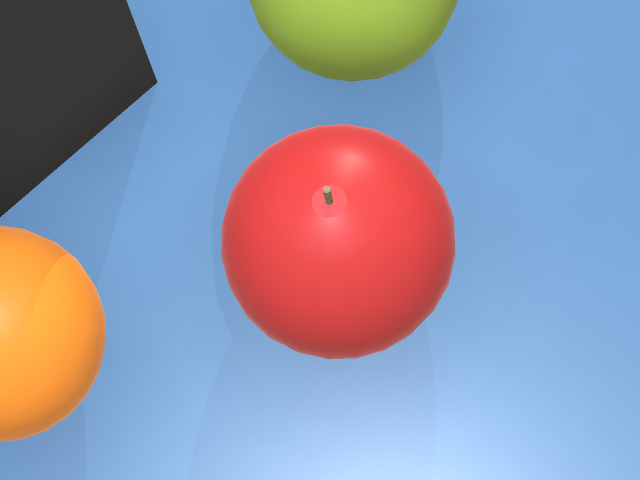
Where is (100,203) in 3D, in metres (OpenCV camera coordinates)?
(-0.082, -0.014, 0.732)

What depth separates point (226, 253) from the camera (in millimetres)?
665

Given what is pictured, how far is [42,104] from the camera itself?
696 mm

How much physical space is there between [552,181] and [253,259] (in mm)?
130

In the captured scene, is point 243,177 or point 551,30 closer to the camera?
point 243,177

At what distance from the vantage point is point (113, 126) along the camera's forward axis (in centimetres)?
74.3

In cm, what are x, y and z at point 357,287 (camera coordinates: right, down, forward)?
(1.2, 1.5, 64.2)

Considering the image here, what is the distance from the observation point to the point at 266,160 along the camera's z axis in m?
0.663

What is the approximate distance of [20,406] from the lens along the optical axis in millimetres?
654

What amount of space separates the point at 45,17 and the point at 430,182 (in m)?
0.140

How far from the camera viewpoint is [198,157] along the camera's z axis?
2.413ft

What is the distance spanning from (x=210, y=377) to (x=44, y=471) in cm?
6.7

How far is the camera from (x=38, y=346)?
649 millimetres

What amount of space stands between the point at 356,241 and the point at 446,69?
0.405 ft

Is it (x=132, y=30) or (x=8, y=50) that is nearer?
(x=8, y=50)

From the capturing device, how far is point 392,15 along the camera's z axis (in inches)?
26.99

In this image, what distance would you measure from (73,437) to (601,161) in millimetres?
216

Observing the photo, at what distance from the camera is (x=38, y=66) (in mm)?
675

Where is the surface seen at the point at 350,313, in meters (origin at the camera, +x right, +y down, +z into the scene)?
(0.010, 0.024, 0.646)

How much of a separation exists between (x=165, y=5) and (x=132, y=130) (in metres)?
0.053
